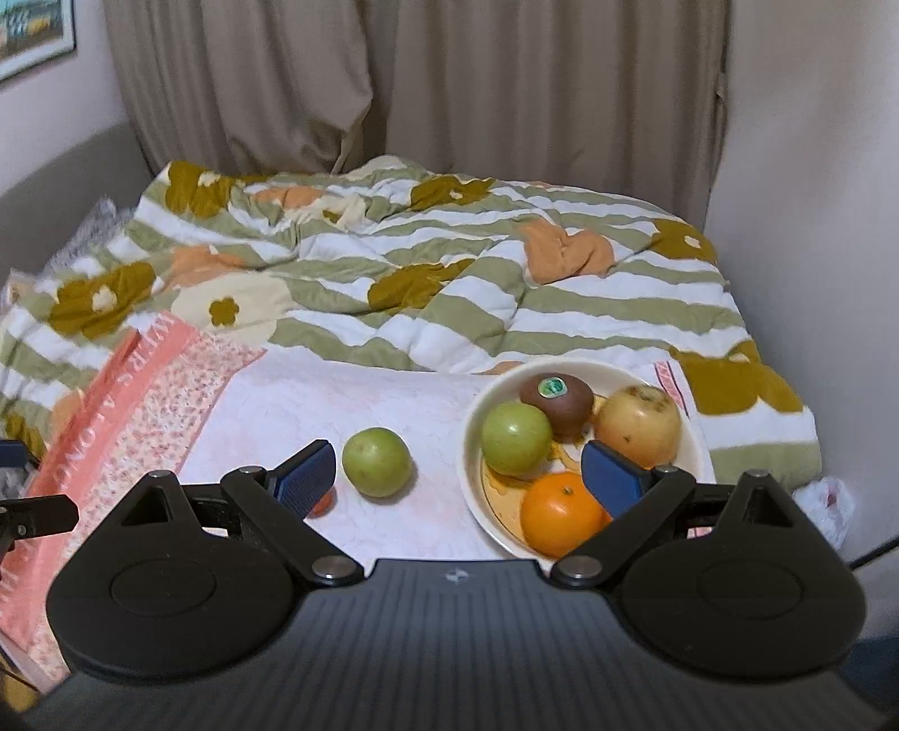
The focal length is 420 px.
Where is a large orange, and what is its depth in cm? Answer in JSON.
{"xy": [560, 514], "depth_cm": 25.1}
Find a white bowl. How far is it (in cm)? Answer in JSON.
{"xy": [600, 377], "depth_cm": 36.7}
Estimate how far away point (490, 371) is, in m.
0.646
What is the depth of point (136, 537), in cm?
5.0
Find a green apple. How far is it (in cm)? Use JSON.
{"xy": [516, 432], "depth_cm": 29.9}
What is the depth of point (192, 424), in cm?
36.1
